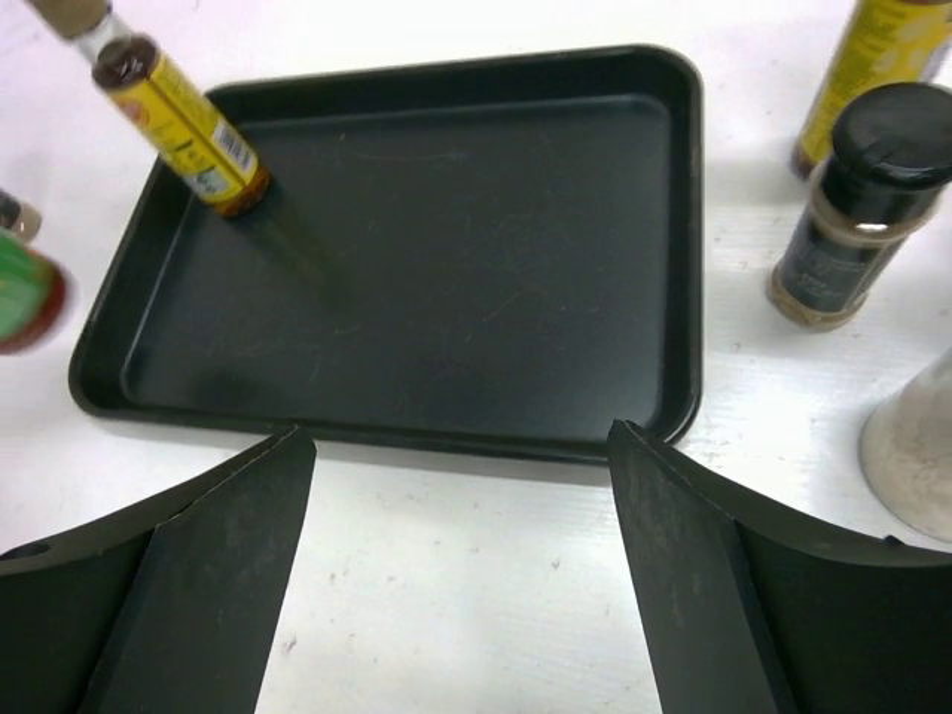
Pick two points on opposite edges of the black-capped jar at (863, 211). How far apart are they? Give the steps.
Physical size ≈ 10.5 cm
Edge pixels: (809, 325), (925, 85)
Size in the image = √((925 − 809)² + (325 − 85)²) = 267 px
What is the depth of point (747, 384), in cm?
26.4
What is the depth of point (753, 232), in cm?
29.2
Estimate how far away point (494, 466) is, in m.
0.277
